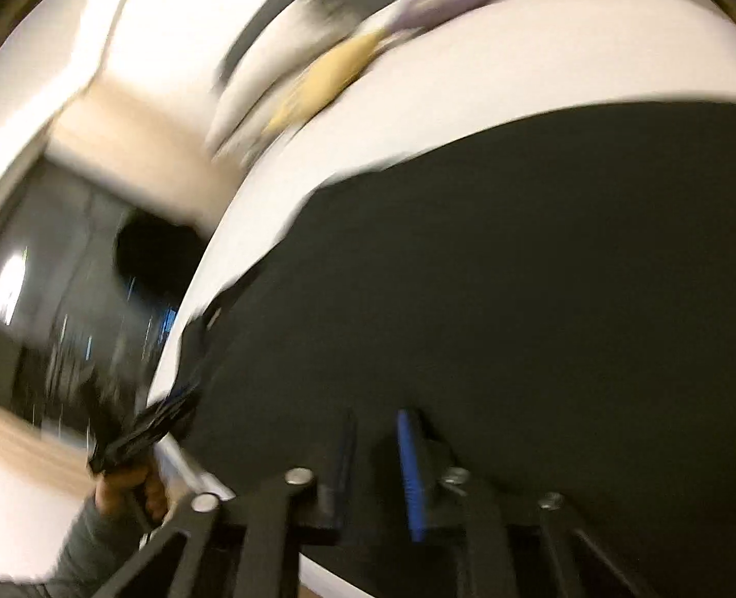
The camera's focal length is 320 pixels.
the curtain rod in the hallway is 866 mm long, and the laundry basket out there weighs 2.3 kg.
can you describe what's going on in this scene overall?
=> a big piece of black fabric is spread over a white, bed-like surface, with some pillows or cushions at the far end. a hand on the left is holding a dark tool near the edge of the fabric, and there's a dark, reflective window behind it. the view is tilted.
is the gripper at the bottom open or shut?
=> it's partly open, with a gap between the two jaws.
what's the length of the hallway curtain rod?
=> 866 mm
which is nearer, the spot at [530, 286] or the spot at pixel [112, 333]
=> spot at [530, 286]
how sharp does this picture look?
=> it's fairly blurry, especially toward the background.
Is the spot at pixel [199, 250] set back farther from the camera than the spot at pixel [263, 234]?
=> yes
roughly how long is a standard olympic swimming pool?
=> 50 meters
